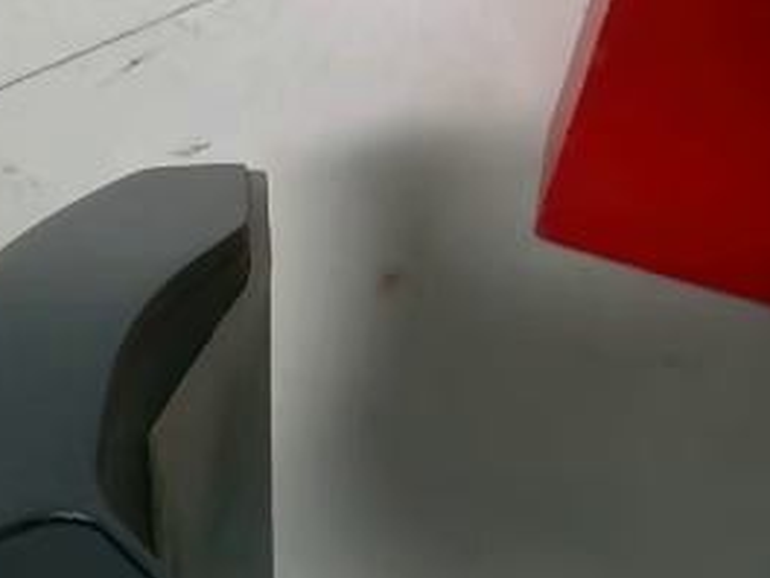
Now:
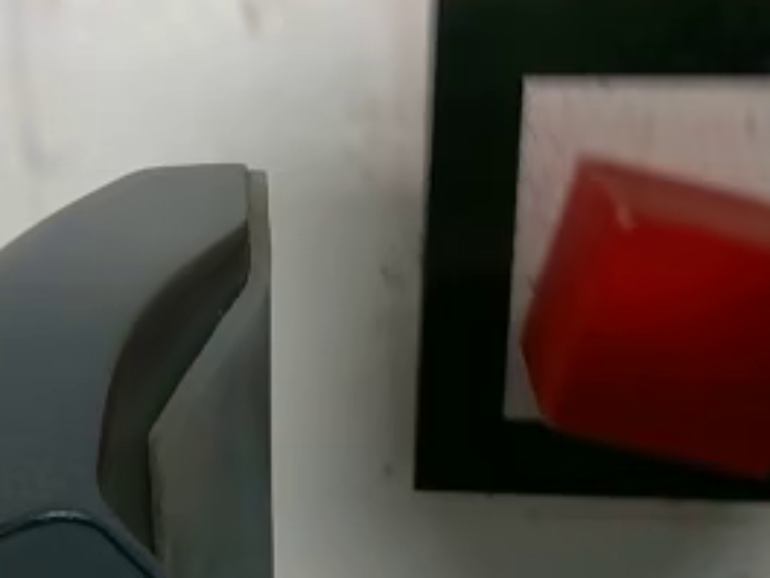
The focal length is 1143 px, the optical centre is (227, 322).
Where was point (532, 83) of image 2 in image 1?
out of view
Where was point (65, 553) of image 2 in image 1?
on the gripper
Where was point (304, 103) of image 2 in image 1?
out of view
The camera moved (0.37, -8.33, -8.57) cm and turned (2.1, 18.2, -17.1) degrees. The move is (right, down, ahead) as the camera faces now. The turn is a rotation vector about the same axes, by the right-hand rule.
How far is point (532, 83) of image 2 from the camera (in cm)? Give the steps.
In image 1: out of view, so can't triangulate
Depth ≈ 19.6 cm
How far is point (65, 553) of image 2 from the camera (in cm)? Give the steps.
In image 1: it moves with the camera, so can't triangulate
Depth ≈ 7.5 cm
